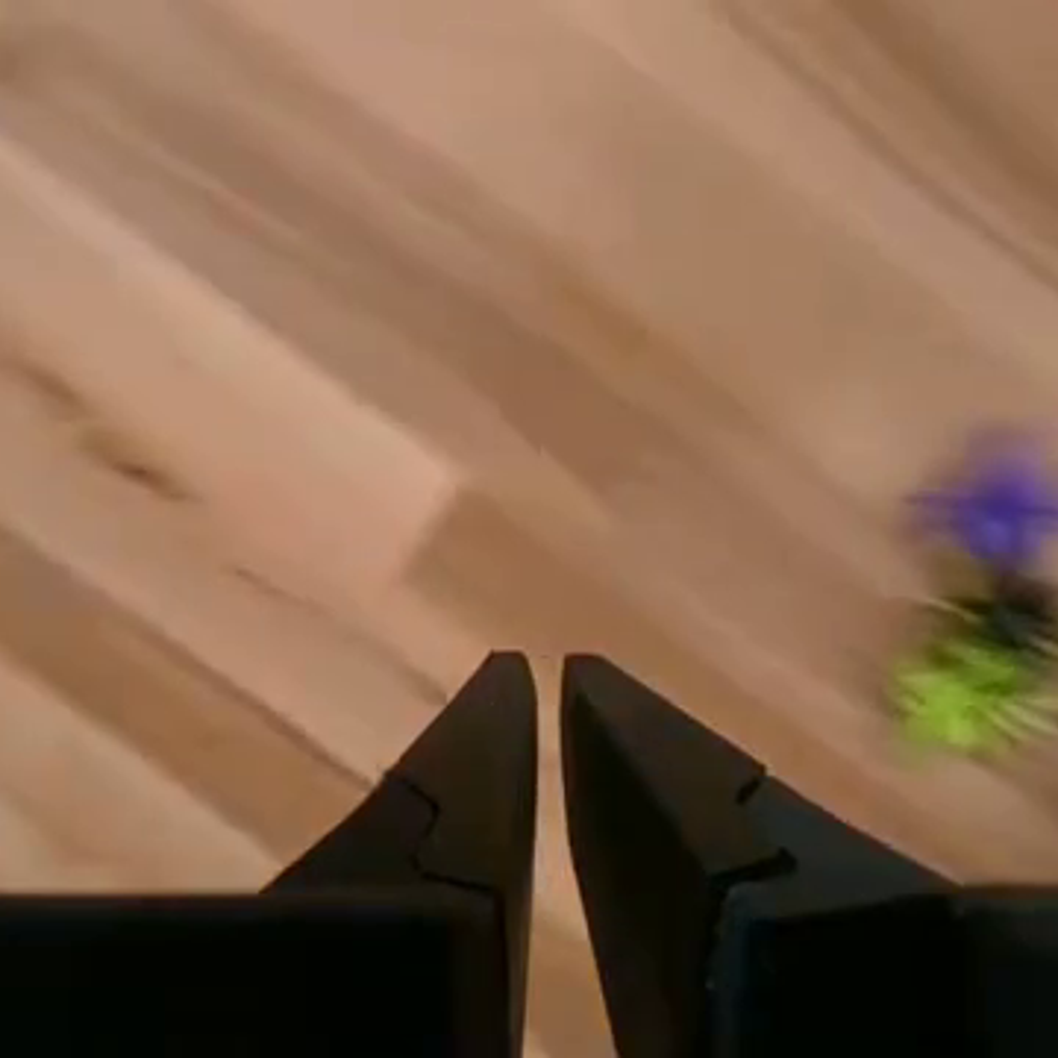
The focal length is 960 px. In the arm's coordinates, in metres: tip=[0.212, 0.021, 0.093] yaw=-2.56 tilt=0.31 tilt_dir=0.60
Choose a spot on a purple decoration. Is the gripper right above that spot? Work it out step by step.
Purple decoration: at (1006, 509)
Going straight down, the gripper lands at: (668, 447)
Gap right in the image: about 0.066 m
Gap up in the image: about -0.007 m
Image right, in the arm's axes = (cos(yaw), sin(yaw)) = (cos(-2.56), sin(-2.56)) = (-0.836, -0.549)
Image up, in the arm's axes = (-sin(yaw), cos(yaw)) = (0.549, -0.836)
Move = gap right * image right + gap up * image up = 0.066 * (-0.836, -0.549) + (-0.007) * (0.549, -0.836) = (-0.059, -0.030) m
New position = tip + move = (0.212, 0.021) + (-0.059, -0.030) = (0.153, -0.009) m
Distance to move = sqrt((-0.059)^2 + (-0.030)^2) = 0.066 m
Lined up (within 0.02 m)? 0.066 >= 0.02, so no
